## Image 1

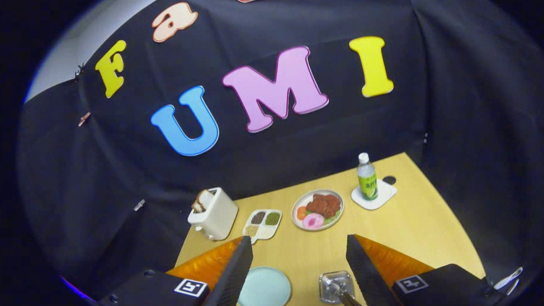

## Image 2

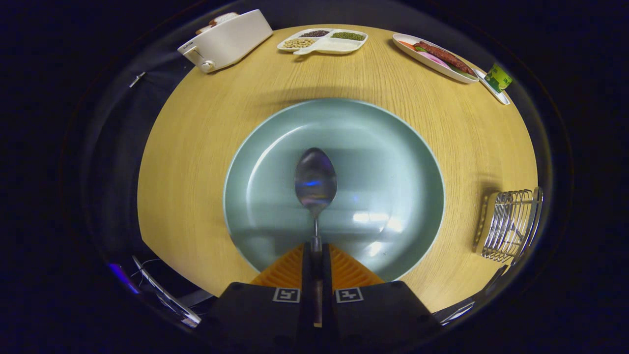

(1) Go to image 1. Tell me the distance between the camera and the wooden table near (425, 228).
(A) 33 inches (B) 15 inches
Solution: B
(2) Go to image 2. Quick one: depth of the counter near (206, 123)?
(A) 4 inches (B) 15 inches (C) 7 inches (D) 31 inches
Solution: C
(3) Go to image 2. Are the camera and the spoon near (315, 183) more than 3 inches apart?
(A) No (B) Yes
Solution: B
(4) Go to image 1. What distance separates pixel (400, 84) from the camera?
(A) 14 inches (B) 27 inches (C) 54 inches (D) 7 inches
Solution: B
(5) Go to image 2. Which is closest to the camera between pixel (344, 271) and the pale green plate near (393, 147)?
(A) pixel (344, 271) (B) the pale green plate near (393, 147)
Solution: A
